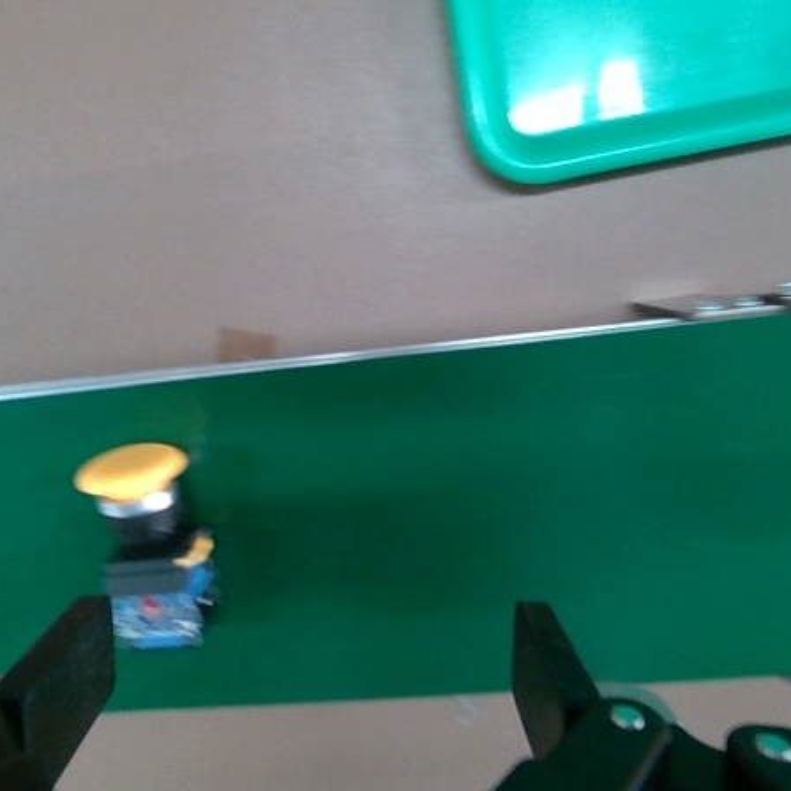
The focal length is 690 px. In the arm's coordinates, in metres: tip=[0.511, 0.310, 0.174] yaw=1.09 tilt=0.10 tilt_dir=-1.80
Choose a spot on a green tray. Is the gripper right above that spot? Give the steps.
Green tray: at (610, 57)
Where the gripper would land: (363, 478)
Offset right in the picture ≈ 0.107 m
Offset up in the picture ≈ 0.177 m
Picture right, in the arm's axes = (cos(yaw), sin(yaw)) = (cos(1.09), sin(1.09)) = (0.462, 0.887)
Picture up, in the arm's axes = (-sin(yaw), cos(yaw)) = (-0.887, 0.462)
Move = offset right × picture right + offset up × picture up = 0.107 × (0.462, 0.887) + 0.177 × (-0.887, 0.462) = (-0.108, 0.177) m
Target = tip + move = (0.511, 0.310) + (-0.108, 0.177) = (0.403, 0.487) m
Distance to move = √((-0.108)² + 0.177²) = 0.207 m
Lined up (within 0.02 m)? 0.207 ≥ 0.02, so no
